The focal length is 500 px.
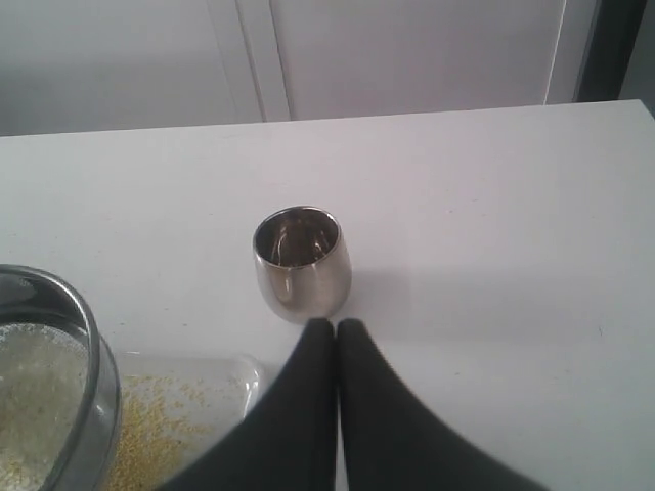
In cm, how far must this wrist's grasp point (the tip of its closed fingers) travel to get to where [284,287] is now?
25.1

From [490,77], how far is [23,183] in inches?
35.79

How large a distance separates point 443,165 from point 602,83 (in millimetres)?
686

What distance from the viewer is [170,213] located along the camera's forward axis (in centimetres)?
53.6

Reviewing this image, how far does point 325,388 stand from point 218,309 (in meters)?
0.357

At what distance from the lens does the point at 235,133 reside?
2.126 ft

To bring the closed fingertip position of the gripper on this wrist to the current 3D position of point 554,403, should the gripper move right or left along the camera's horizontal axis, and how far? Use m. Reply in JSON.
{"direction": "right", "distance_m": 0.152}

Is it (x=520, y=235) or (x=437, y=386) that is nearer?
(x=437, y=386)

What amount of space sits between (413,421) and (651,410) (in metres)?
0.341

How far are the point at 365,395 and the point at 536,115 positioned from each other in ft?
1.983

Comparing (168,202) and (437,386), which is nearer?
(437,386)

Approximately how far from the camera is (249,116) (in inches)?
46.21

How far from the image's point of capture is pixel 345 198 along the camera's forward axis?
52.7 centimetres

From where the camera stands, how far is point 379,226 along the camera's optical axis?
19.29 inches

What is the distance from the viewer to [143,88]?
1131 mm

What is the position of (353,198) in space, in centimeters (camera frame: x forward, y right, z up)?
(52.6, 2.9, 2.7)

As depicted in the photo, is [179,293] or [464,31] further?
[464,31]

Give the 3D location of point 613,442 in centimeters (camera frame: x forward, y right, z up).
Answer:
(32.0, 18.1, -13.7)

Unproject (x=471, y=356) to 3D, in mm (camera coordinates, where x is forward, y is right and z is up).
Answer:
(375, 107, -97)

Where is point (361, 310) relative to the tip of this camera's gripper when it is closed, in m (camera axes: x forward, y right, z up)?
(0.296, 0.028, -0.037)

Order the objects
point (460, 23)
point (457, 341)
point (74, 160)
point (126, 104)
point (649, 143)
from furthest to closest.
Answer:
point (126, 104) > point (460, 23) > point (74, 160) > point (649, 143) > point (457, 341)

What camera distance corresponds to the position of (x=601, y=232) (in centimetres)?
45.7

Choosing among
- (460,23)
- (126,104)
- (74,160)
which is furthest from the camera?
(126,104)

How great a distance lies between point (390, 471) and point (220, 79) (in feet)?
3.725

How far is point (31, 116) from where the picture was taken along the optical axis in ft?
3.887

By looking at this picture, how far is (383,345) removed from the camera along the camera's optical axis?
1.276 feet

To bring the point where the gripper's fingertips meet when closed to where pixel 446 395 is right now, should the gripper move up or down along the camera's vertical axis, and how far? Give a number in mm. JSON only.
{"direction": "down", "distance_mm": 85}
